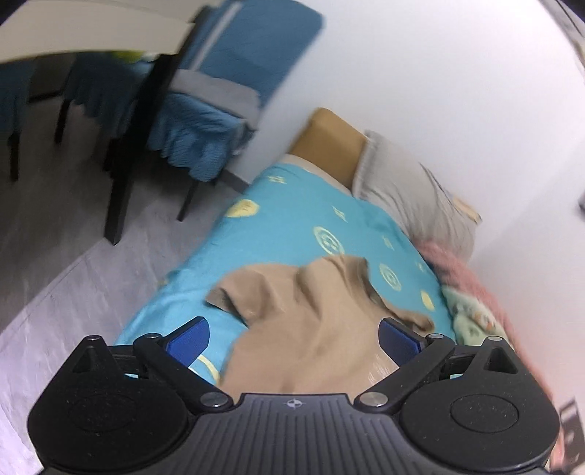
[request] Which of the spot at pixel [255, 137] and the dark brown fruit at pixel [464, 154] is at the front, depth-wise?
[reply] I can't tell, because I don't see any dark brown fruit.
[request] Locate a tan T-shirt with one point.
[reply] [314, 311]
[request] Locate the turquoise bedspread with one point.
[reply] [289, 216]
